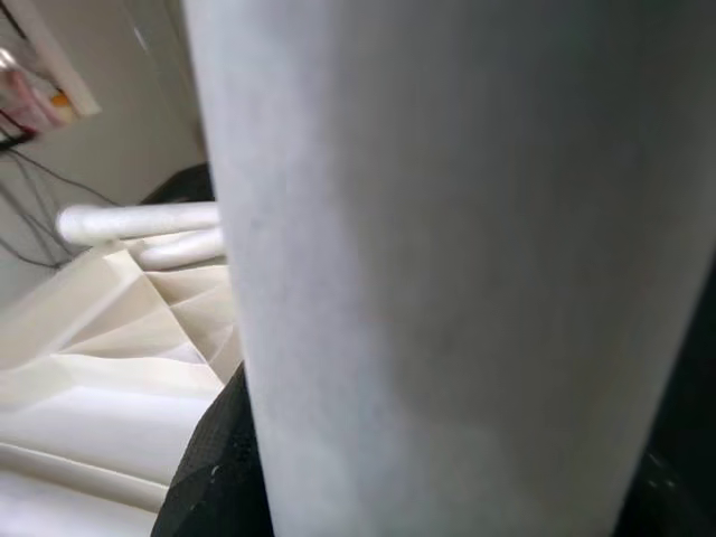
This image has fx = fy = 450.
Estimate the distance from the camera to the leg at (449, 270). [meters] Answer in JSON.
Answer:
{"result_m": 0.044}
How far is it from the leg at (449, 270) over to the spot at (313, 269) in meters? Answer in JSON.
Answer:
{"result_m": 0.014}
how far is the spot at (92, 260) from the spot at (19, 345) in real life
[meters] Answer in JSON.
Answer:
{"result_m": 0.105}
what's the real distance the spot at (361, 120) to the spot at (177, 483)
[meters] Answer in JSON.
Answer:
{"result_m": 0.054}
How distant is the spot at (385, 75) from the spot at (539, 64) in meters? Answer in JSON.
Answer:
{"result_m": 0.013}
